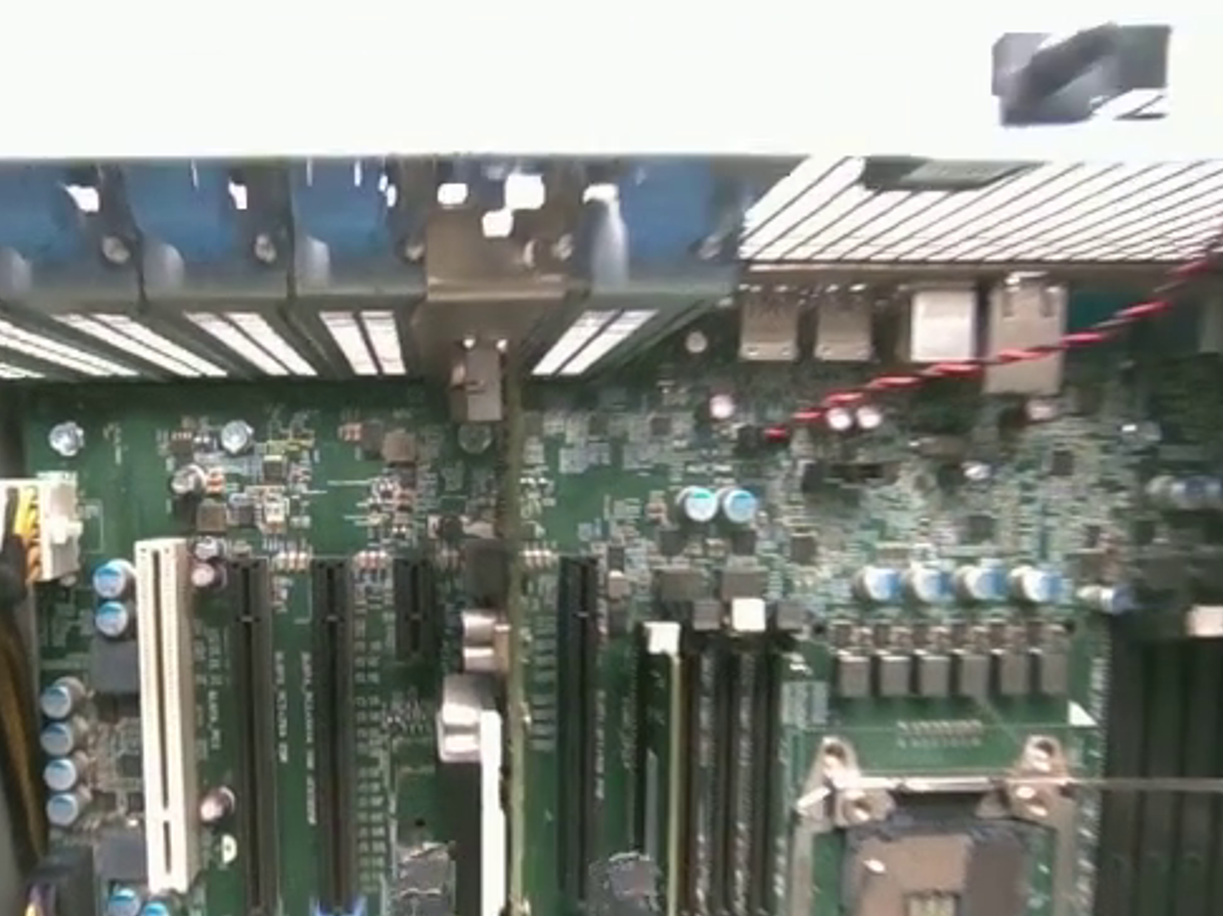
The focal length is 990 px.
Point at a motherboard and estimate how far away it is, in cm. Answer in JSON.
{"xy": [783, 617], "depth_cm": 23.2}
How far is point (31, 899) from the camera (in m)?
0.23
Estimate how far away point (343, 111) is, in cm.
9.3
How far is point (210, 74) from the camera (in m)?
0.09
